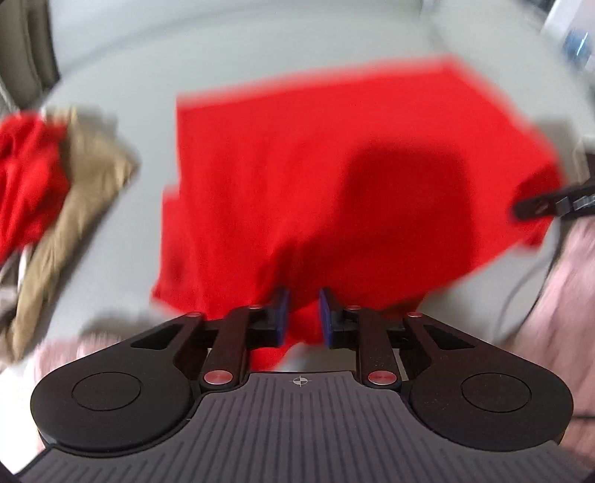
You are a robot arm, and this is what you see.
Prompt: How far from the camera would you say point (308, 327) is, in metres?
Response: 0.163 m

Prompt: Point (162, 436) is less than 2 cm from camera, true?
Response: No

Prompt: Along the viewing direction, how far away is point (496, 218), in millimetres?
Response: 198 mm

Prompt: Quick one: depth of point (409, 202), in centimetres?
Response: 20.0 cm

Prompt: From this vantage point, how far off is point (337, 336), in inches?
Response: 3.8 in

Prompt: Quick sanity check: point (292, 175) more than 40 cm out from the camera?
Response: No

